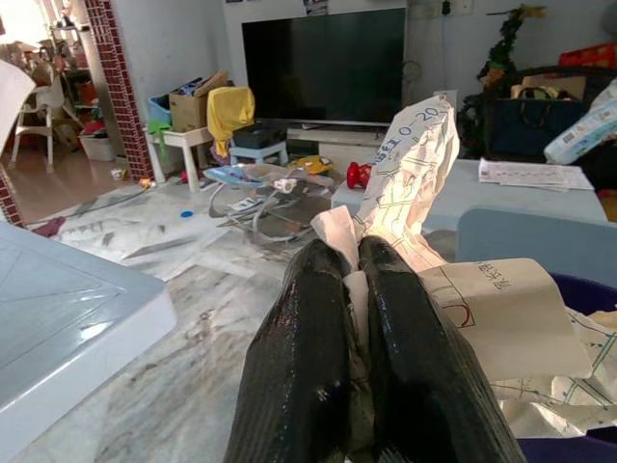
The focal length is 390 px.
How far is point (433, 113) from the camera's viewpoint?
127mm

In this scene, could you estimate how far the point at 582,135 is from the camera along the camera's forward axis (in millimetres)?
1389

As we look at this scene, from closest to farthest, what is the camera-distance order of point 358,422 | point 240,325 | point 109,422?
point 358,422
point 109,422
point 240,325

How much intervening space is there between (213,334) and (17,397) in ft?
3.596

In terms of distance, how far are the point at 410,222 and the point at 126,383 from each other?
1275 mm

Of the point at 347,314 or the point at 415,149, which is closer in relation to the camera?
the point at 347,314

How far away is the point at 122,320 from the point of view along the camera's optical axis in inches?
12.77

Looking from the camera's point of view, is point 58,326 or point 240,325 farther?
point 240,325

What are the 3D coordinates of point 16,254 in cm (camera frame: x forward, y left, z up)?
(44.8, 33.1, -3.2)

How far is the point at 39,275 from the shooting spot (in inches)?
15.87

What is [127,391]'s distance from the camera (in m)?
1.134

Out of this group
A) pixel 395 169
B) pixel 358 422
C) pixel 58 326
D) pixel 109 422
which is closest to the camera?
pixel 358 422

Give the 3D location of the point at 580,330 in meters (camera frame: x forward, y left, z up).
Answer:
(0.088, -0.062, -0.023)

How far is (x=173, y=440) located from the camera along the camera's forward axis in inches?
39.02

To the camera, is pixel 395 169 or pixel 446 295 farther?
pixel 395 169

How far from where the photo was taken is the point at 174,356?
1243mm

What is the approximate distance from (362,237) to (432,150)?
0.141 ft

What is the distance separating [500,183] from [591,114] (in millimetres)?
546

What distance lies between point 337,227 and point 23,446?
298 millimetres

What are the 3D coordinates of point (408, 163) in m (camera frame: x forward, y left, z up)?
(0.114, -0.029, 0.018)

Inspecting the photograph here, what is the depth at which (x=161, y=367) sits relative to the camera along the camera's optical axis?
1.203 meters

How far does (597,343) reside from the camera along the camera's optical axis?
0.084m

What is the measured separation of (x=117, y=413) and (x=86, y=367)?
94.5 cm
